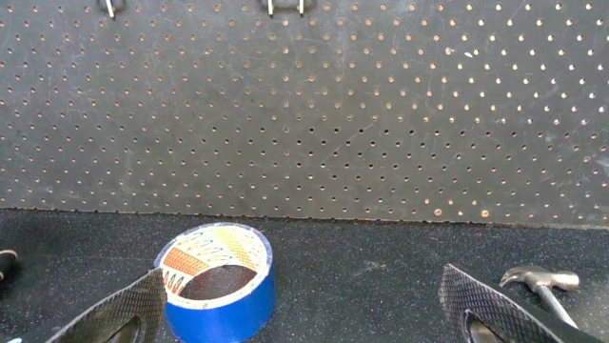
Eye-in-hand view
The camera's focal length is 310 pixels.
Question: What's the z-distance of the tape roll @ (218, 288) from the camera (cm)?
Answer: 27.8 cm

Question: Measure how far the spot at (175, 18) and the pegboard @ (304, 124) are from each other. [cm]
Answer: 15.7 cm

Question: Need depth of the pegboard @ (304, 124) from the camera. [cm]
Answer: 31.6 cm

Question: What is the distance between the camera and the spot at (334, 142) (cm)?
Answer: 32.0 cm

Question: Tell me the distance from the viewpoint to the spot at (567, 280). [cm]
Answer: 26.1 cm

Question: Give me the range from the camera to the spot at (208, 143). [cm]
Answer: 33.4 cm

Question: distance from camera to the spot at (99, 106) (cm)?
Answer: 32.9 cm

Question: Give the depth of the spot at (186, 167) relative to the camera. [cm]
Answer: 34.6 cm

